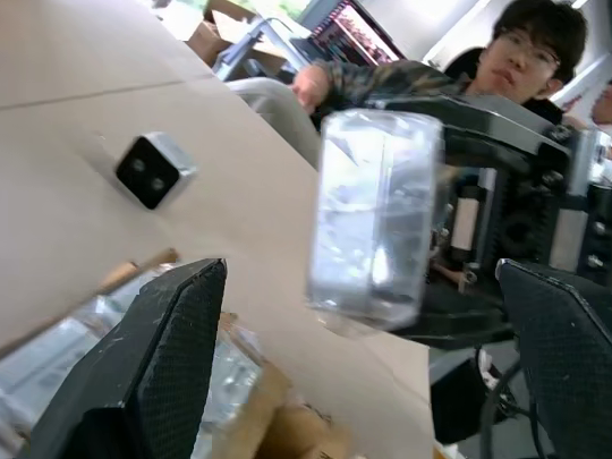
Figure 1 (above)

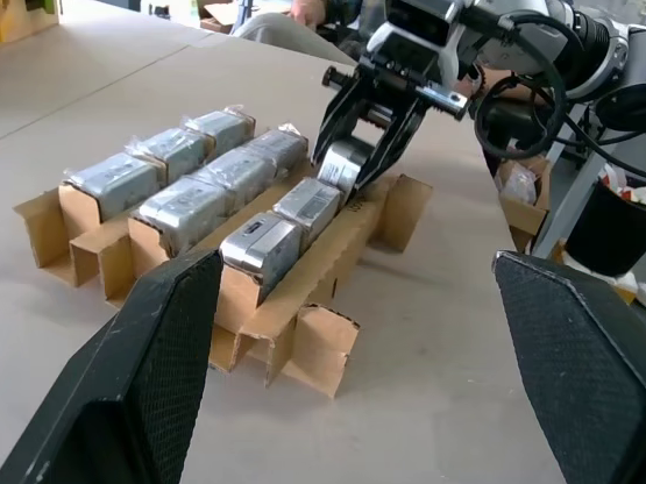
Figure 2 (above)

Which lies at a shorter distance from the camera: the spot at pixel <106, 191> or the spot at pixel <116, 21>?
the spot at pixel <106, 191>

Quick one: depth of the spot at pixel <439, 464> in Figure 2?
186 mm

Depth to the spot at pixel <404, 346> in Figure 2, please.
239 mm

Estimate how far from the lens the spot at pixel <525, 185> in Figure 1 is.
150 mm

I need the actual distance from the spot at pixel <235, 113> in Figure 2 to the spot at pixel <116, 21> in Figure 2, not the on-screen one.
420 mm

